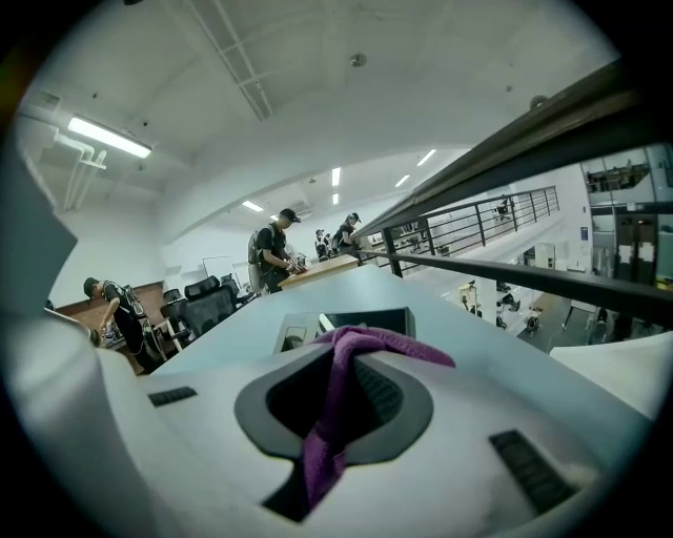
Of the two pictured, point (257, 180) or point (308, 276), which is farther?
point (257, 180)

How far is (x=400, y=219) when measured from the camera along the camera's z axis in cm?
59.4

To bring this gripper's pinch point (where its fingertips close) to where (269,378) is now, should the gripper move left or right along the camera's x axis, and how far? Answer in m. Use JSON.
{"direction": "left", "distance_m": 0.026}

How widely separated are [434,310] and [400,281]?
23.5 cm

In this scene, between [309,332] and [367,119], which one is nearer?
[309,332]

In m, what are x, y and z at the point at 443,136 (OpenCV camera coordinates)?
(1.907, -2.319, 2.032)

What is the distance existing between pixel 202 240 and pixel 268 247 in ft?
10.613

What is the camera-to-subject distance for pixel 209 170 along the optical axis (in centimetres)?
204.1

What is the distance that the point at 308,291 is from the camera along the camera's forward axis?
0.765m

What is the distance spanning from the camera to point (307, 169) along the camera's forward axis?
214.6 cm

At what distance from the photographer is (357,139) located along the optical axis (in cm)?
205.3

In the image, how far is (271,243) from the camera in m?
1.808

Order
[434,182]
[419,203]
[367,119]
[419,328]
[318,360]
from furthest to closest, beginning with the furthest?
[367,119]
[419,203]
[434,182]
[419,328]
[318,360]

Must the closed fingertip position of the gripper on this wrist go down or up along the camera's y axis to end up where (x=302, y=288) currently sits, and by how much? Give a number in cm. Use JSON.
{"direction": "down", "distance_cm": 7.8}

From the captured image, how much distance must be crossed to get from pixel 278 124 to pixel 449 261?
2985 mm

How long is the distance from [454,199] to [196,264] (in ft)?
15.118

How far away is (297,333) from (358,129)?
9.456 feet

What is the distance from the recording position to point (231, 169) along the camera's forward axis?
6.793 ft

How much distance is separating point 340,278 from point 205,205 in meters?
2.849

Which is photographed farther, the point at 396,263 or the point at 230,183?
the point at 230,183

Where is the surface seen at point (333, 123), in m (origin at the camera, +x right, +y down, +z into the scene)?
(-0.040, -2.201, 1.963)

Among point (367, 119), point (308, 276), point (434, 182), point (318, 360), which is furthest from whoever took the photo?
point (367, 119)

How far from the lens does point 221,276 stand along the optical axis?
149.28 inches

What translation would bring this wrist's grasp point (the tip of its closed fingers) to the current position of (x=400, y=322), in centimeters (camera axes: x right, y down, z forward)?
(5.9, -0.7, 1.4)

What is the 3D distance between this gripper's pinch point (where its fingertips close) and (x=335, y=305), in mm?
376

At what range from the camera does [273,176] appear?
2.136 metres

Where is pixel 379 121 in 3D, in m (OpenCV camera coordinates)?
(0.677, -2.296, 1.955)
